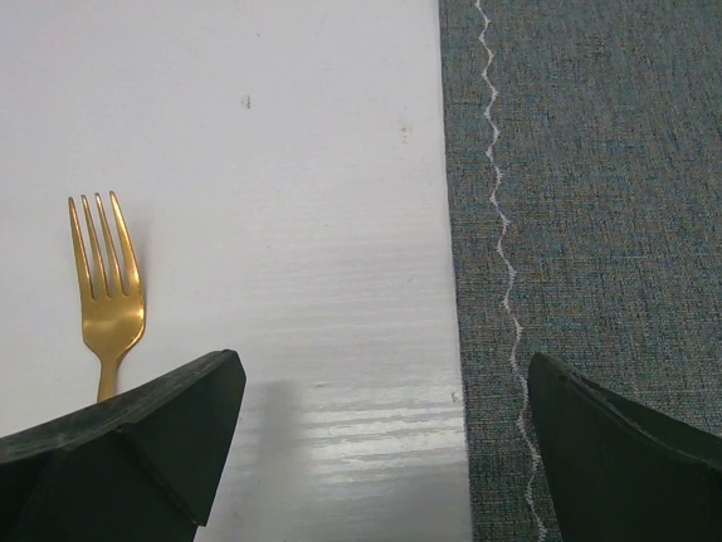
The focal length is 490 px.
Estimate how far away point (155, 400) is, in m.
0.101
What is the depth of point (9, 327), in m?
0.190
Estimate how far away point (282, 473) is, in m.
0.170
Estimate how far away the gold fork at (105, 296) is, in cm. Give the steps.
Real size ≈ 2.4 cm
Edge pixels: (81, 299), (142, 292)
Apparent size = √((142 − 81)² + (299 − 292)²) = 61 px
Depth = focal length × real size / apparent size = 490 × 2.4 / 61 = 19.3 cm
